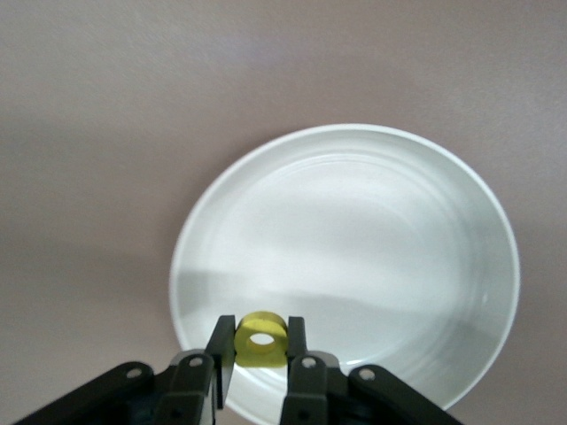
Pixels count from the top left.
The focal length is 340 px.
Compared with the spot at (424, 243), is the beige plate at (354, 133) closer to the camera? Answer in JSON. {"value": true}
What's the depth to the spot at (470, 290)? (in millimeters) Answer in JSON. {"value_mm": 208}
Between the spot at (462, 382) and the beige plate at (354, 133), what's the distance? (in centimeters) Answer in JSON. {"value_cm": 16.7}
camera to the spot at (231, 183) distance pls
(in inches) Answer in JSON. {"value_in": 7.4}
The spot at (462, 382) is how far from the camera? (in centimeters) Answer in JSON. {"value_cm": 21.0}
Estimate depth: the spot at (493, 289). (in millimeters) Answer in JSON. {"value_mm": 200}
